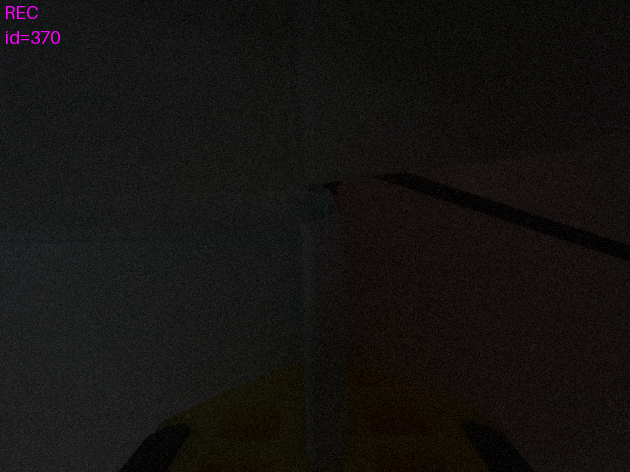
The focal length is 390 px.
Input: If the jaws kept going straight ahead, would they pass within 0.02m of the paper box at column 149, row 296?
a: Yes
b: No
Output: b
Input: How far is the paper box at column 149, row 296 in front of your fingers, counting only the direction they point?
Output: 0.012m
